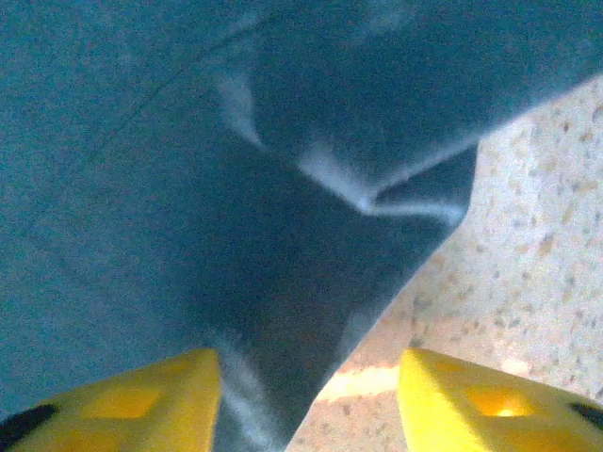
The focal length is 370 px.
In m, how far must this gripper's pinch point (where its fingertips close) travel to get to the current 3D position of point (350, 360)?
0.023

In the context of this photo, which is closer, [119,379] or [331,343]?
[119,379]

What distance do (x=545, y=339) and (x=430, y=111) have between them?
0.071 m

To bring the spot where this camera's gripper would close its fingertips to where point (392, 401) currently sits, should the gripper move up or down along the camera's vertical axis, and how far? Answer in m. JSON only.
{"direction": "down", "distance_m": 0.019}

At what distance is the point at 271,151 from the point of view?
0.096 metres

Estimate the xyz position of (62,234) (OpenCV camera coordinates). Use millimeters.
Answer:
(-73, 2, 111)

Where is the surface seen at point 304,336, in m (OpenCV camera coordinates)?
(0.001, 0.032, 0.110)

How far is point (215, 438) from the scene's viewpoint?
124 mm

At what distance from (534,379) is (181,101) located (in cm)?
12.5

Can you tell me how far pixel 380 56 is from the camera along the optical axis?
0.287 ft

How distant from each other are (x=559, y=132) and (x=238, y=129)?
0.079 m

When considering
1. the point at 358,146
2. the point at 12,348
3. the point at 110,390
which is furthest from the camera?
the point at 12,348

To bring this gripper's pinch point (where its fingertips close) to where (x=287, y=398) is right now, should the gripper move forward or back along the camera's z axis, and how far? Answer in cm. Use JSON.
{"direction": "forward", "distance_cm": 2.4}

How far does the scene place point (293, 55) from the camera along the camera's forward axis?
0.090m

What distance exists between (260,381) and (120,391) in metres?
0.053

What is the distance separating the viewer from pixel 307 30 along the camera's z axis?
8.8 centimetres

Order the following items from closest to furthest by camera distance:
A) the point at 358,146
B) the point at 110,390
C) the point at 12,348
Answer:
1. the point at 110,390
2. the point at 358,146
3. the point at 12,348

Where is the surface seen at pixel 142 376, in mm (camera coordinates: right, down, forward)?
(-33, 30, 75)

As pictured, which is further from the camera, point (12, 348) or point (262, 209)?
point (12, 348)

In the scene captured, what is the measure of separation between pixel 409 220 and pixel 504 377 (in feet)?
0.134

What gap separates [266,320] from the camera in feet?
0.360

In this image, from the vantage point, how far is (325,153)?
93 millimetres

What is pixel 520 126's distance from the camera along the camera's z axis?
3.47 inches

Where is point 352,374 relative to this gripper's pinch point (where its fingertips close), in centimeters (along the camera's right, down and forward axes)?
(1.4, 1.0, 2.0)

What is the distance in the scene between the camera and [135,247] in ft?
0.357

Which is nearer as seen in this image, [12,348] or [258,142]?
[258,142]
